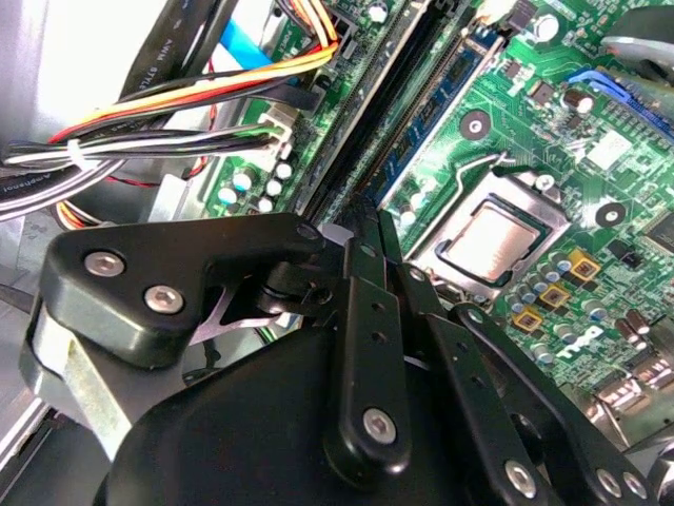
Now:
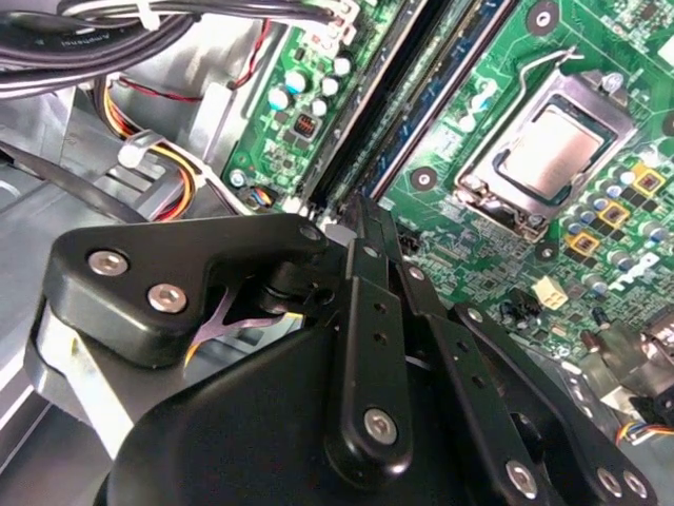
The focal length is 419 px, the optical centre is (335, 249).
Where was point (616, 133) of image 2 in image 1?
[551, 226]
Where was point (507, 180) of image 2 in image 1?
[450, 265]
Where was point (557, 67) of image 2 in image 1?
[491, 169]
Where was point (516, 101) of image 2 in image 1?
[455, 197]
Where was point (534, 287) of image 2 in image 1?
hidden
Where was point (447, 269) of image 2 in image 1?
hidden
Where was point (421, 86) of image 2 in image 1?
[364, 182]
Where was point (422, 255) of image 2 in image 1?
hidden
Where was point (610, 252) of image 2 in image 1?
[555, 325]
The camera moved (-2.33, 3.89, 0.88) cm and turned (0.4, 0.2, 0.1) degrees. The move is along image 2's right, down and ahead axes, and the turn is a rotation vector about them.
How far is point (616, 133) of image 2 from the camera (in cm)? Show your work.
Same point in image 1: (551, 226)
Lens distortion: small
With the camera's turn undone = (551, 226) rotated by (-0.4, -0.2, -0.1) degrees = (549, 229)
Shift in y = 229 − 133 = 96 px
Pixels from centre = 229 − 249 = -20 px
Depth = (focal length × move down − pixels from centre × move ahead) / shift = (419 × 3.89 − (-20) × 0.88) / 96 = (1629.91 − (-17.6)) / 96 = 1647.51 / 96 = 17.2 cm
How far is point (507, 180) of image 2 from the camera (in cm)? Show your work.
Same point in image 1: (450, 265)
Lens distortion: small
With the camera's turn undone = (450, 265) rotated by (-0.4, -0.2, -0.1) degrees = (448, 268)
Shift in y = 268 − 180 = 88 px
Pixels from centre = 268 − 249 = 19 px
Depth = (focal length × move down − pixels from centre × move ahead) / shift = (419 × 3.89 − 19 × 0.88) / 88 = (1629.91 − 16.72) / 88 = 1613.19 / 88 = 18.3 cm
